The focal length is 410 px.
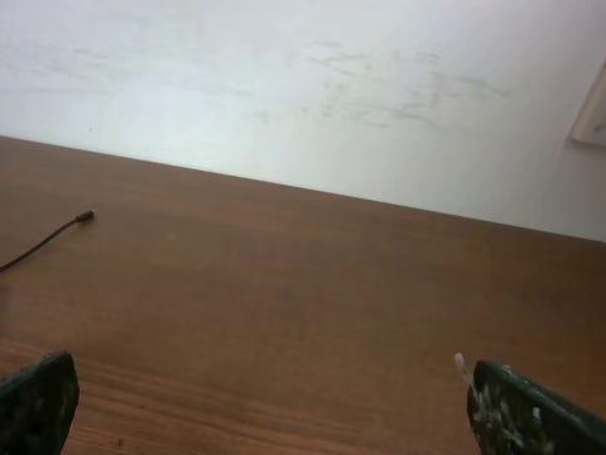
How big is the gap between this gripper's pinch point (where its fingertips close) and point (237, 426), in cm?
20.1

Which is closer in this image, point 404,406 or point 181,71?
point 404,406

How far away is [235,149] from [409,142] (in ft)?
0.83

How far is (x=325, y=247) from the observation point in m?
0.49

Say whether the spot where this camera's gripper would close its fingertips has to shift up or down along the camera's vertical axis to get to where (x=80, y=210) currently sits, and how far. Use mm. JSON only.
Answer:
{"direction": "up", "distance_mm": 55}

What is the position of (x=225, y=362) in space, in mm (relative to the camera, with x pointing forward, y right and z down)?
(312, -60, 104)

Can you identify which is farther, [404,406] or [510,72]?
[510,72]

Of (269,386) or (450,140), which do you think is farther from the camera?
(450,140)

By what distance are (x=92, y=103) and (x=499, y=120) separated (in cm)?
58.3

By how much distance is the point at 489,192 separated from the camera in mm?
620

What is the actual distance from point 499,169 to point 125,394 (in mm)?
557

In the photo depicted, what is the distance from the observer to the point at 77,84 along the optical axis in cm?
57.9

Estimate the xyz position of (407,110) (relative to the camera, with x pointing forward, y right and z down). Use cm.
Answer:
(57.3, 14.3, -16.1)

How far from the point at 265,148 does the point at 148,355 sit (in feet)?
1.24

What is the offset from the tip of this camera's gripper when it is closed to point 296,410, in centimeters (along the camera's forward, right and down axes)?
(19.2, 0.1, 9.3)

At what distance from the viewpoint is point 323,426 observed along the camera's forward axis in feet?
0.92

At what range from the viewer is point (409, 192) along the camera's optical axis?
627mm

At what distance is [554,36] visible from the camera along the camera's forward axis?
0.52 metres

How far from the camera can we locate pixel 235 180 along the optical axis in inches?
24.35

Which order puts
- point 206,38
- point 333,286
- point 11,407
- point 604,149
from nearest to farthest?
point 11,407, point 333,286, point 206,38, point 604,149

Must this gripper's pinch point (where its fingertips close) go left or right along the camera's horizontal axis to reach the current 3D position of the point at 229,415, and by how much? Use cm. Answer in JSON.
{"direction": "left", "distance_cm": 4.4}

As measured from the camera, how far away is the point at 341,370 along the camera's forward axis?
0.33m

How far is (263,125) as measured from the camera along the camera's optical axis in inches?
23.35

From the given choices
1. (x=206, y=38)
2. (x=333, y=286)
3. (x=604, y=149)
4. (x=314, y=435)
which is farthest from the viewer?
(x=604, y=149)

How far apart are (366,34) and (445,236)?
0.28 meters

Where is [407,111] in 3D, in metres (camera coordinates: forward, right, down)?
(0.573, 0.143, -0.159)

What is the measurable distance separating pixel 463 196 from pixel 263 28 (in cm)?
37.3
